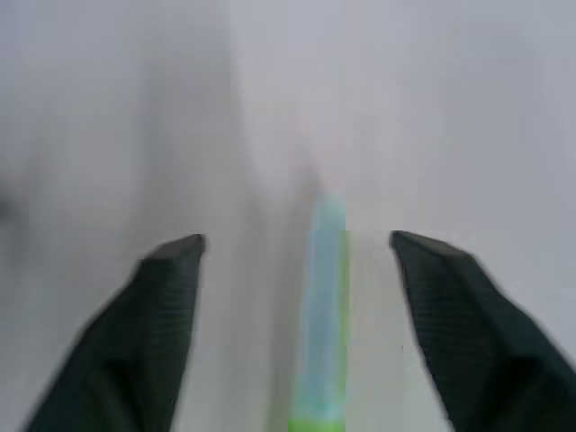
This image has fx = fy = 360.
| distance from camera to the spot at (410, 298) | 9.0 cm |
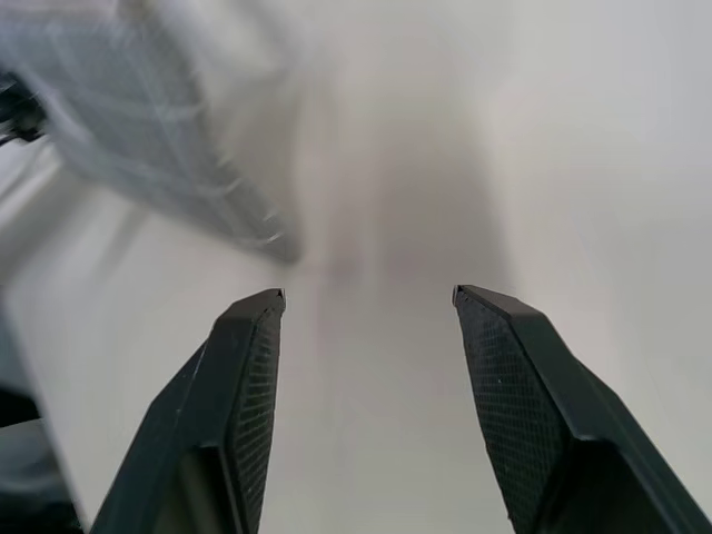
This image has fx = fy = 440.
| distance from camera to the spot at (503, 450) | 7.4 cm |
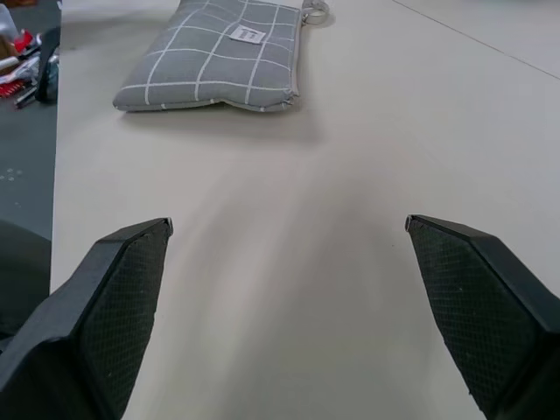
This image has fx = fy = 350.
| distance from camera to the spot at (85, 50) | 30.6 cm |
